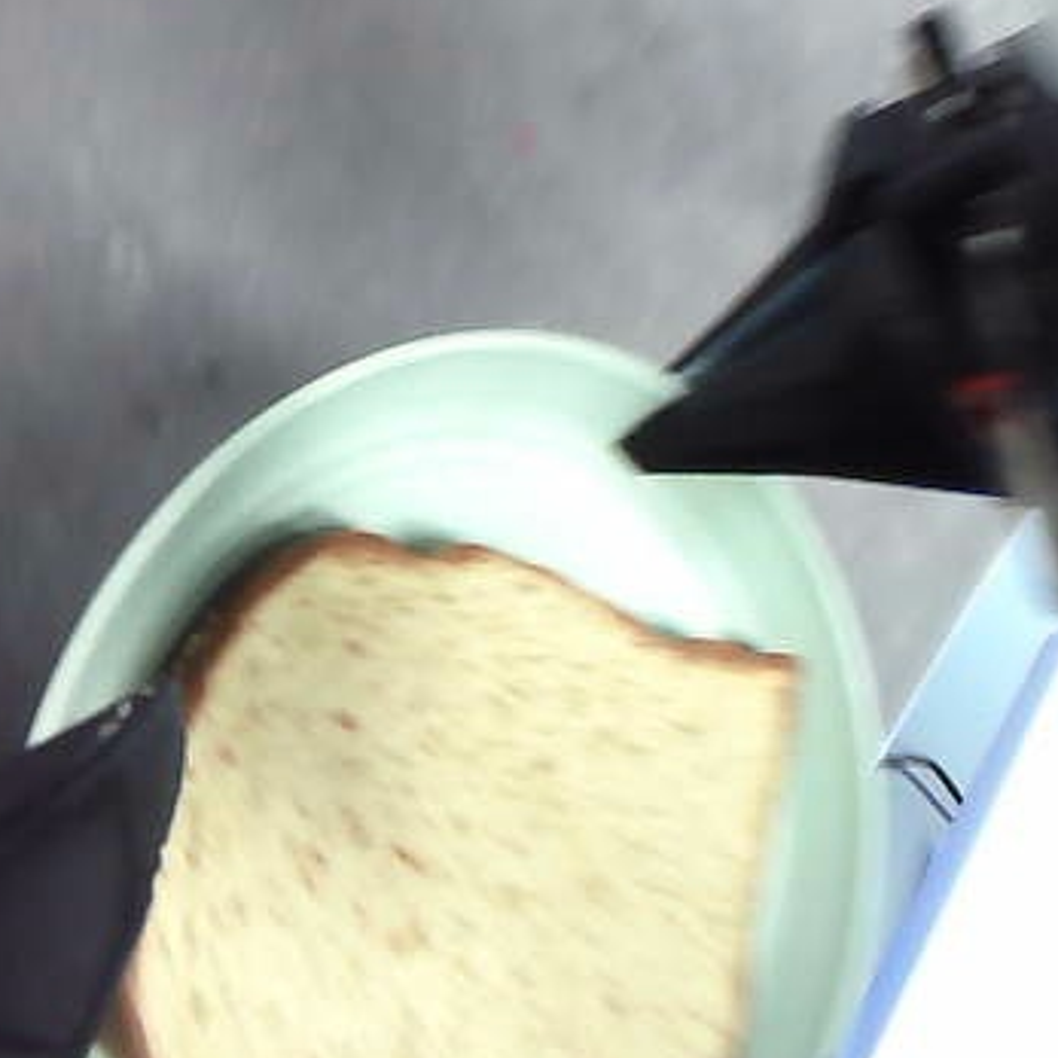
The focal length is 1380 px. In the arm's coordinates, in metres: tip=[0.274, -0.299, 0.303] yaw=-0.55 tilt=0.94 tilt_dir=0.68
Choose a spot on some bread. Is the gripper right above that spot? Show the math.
Bread: pixel (468, 867)
Going straight down, the gripper lands at: (328, 944)
Error right in the picture ≈ 0.025 m
Error up in the picture ≈ 0.015 m
Picture right, in the arm's axes = (cos(yaw), sin(yaw)) = (cos(-0.55), sin(-0.55)) = (0.853, -0.523)
Picture up, in the arm's axes = (-sin(yaw), cos(yaw)) = (0.523, 0.853)
Move = error right × picture right + error up × picture up = 0.025 × (0.853, -0.523) + 0.015 × (0.523, 0.853) = (0.029, 0.000) m
New position = tip + move = (0.274, -0.299) + (0.029, 0.000) = (0.303, -0.299) m
Length of the move = √(0.029² + 0.000²) = 0.029 m
Lined up (within 0.02 m)? 0.029 ≥ 0.02, so no
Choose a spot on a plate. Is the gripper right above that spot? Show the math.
Plate: pixel (425, 394)
Going straight down, the gripper lands at: (328, 944)
Error right in the picture ≈ 0.003 m
Error up in the picture ≈ 0.100 m
Picture right, in the arm's axes = (cos(yaw), sin(yaw)) = (cos(-0.55), sin(-0.55)) = (0.853, -0.523)
Picture up, in the arm's axes = (-sin(yaw), cos(yaw)) = (0.523, 0.853)
Move = error right × picture right + error up × picture up = 0.003 × (0.853, -0.523) + 0.100 × (0.523, 0.853) = (0.055, 0.084) m
New position = tip + move = (0.274, -0.299) + (0.055, 0.084) = (0.329, -0.215) m
Length of the move = √(0.055² + 0.084²) = 0.100 m
Lined up (within 0.02 m)? 0.100 ≥ 0.02, so no
